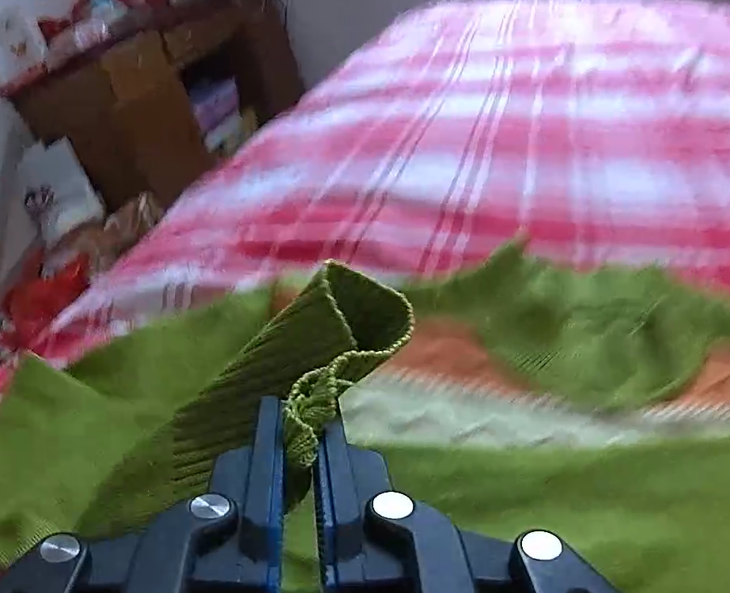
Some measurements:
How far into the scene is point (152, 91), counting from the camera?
53.6 in

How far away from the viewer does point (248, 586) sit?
2.5 in

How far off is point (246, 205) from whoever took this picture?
16.1 in

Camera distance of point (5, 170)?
54.1 in

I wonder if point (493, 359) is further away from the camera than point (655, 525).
yep

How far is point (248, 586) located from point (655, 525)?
6.1 in

